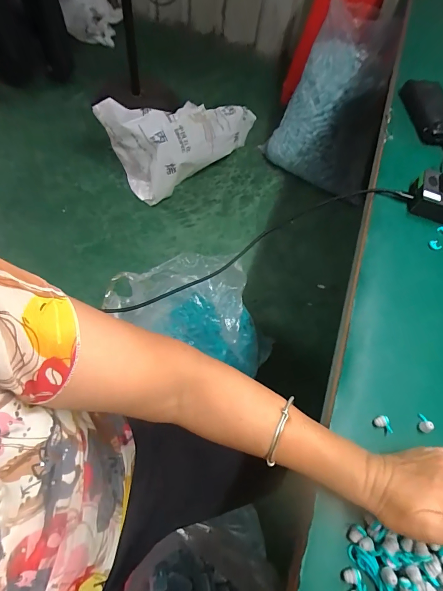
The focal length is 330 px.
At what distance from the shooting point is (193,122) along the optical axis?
1.185m

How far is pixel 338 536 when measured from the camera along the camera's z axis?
310 millimetres

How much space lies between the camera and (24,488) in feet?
0.774

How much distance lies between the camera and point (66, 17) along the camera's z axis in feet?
5.435

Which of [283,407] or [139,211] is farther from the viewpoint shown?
[139,211]

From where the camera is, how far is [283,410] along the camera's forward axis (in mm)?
312

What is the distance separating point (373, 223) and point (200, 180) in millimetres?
1062

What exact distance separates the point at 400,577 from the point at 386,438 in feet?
0.384

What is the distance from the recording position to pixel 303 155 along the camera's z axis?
1354mm

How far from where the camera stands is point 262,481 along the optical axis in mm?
515

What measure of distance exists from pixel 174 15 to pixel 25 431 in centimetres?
198.9

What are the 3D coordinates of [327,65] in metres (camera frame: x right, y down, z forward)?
(0.391, -0.848, 1.209)

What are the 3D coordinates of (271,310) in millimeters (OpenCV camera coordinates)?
(187, 55, 1226)

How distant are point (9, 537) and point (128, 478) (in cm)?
19.8

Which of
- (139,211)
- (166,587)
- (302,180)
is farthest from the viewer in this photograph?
(302,180)

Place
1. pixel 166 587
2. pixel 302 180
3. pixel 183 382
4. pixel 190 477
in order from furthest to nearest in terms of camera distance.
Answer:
pixel 302 180 > pixel 166 587 > pixel 190 477 > pixel 183 382

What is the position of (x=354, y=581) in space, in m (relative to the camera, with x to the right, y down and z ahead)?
(0.118, 0.253, 0.290)

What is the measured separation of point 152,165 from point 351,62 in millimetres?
769

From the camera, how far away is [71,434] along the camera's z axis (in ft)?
0.984

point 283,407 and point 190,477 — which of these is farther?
point 190,477

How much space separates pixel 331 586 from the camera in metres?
0.291

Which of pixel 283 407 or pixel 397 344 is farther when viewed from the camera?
pixel 397 344

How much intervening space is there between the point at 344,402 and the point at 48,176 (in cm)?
137.1
